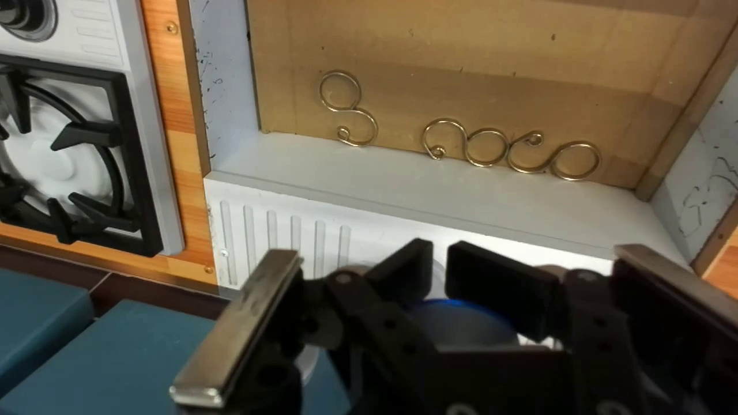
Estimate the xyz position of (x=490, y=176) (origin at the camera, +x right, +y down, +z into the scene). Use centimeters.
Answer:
(9.6, -2.6, 33.1)

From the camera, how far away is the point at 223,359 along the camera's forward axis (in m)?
0.081

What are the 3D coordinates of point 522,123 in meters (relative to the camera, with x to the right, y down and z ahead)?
(0.119, -0.066, 0.327)

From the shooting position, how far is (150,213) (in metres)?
0.298

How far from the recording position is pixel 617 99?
0.298m

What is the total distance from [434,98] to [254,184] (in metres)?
0.154

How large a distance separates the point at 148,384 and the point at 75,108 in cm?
18.1

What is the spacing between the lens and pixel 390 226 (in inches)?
11.10

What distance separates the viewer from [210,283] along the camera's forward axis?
351mm

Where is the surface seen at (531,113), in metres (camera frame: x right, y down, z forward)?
(0.124, -0.073, 0.321)

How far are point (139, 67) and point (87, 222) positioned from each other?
13.5 centimetres

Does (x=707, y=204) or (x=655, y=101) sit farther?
(x=655, y=101)

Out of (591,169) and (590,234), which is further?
(591,169)

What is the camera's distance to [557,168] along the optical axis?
1.101 feet

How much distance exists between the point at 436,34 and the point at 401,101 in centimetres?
5.7

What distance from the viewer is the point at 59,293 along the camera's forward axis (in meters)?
0.320

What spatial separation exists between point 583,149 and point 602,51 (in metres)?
0.071

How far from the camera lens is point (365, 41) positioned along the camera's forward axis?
0.327m

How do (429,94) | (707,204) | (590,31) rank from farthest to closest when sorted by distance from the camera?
(429,94) > (590,31) > (707,204)

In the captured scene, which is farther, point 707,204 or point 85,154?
point 85,154

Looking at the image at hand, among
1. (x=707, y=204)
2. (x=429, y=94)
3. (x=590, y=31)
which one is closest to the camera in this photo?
(x=707, y=204)

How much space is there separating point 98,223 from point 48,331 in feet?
0.264

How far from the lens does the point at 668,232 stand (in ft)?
0.912
